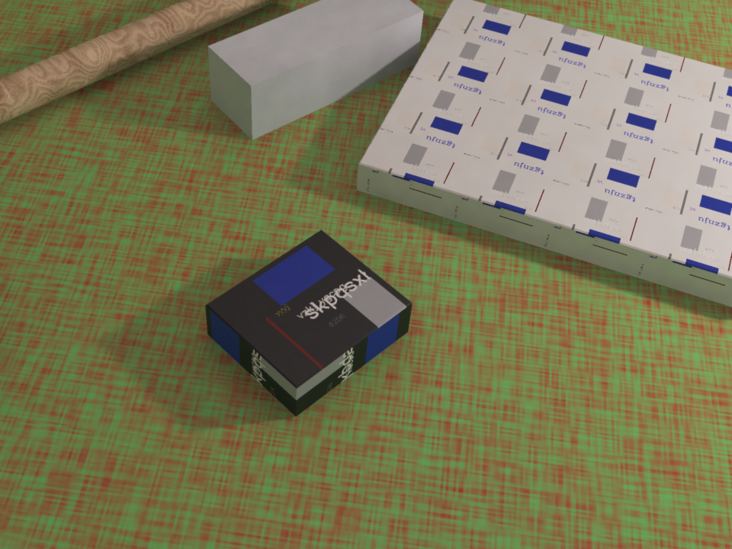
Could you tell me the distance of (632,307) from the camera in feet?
1.96

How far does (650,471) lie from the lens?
52.7cm

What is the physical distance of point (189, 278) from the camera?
1.936 feet

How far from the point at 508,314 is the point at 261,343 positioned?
14.2cm

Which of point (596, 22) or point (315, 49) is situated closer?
point (315, 49)

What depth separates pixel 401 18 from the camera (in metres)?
0.69

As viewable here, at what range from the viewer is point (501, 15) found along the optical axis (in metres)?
0.73

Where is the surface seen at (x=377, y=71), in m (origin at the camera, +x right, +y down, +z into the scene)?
(0.007, -0.134, 0.704)

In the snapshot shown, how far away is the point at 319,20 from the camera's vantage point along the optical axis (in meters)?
0.68

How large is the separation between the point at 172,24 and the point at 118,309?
22.5 cm

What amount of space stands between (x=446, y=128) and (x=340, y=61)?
0.08m

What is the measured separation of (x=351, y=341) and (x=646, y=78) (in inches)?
11.62

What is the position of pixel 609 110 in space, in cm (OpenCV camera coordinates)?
(15.3, -10.3, 67.2)

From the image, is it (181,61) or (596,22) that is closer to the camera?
(181,61)

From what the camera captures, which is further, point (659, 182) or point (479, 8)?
point (479, 8)

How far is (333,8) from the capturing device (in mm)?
691

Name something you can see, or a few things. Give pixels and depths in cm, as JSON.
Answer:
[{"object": "box", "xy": [308, 321], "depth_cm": 54.2}]

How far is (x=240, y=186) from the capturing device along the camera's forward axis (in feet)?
2.10
